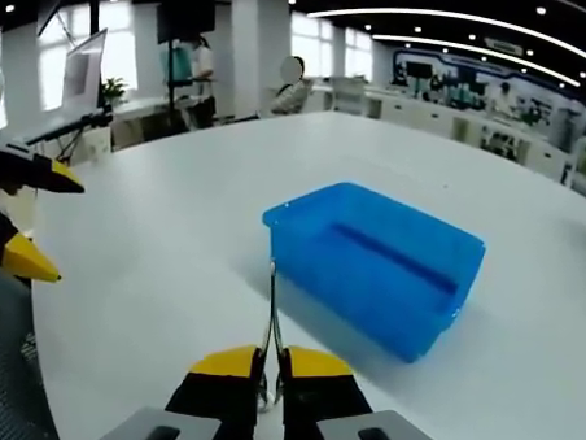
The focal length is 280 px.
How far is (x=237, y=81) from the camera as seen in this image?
4142 millimetres

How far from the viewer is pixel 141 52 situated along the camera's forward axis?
334.2 centimetres

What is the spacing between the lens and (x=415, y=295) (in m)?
0.216

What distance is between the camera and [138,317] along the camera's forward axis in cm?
18.1

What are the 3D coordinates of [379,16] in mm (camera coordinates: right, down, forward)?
(1965, -4319, 4476)

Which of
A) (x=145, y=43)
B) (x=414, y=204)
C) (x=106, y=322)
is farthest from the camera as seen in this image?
(x=145, y=43)

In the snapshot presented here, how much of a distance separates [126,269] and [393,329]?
0.781 ft

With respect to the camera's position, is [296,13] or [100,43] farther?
[296,13]

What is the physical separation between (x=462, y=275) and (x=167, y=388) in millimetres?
248

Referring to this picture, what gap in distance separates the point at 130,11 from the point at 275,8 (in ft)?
7.815

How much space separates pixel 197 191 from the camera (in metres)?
0.386

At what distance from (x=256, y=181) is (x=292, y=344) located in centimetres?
29.2

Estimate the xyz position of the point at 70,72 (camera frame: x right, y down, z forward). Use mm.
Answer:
(-722, -493, 580)

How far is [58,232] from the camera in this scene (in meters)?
0.268

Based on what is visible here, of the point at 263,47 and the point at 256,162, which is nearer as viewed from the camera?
the point at 256,162

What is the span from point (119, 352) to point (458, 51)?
21.673 ft

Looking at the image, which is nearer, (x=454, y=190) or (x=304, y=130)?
(x=454, y=190)

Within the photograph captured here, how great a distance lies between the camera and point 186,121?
6.984ft

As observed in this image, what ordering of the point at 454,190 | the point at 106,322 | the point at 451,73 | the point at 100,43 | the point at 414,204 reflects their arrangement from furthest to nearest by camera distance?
1. the point at 451,73
2. the point at 100,43
3. the point at 454,190
4. the point at 414,204
5. the point at 106,322

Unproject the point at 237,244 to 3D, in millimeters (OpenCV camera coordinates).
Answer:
(-56, 25, 275)

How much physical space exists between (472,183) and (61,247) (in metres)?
0.695

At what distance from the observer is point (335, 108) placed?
9.777 feet

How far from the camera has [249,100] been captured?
164.21 inches
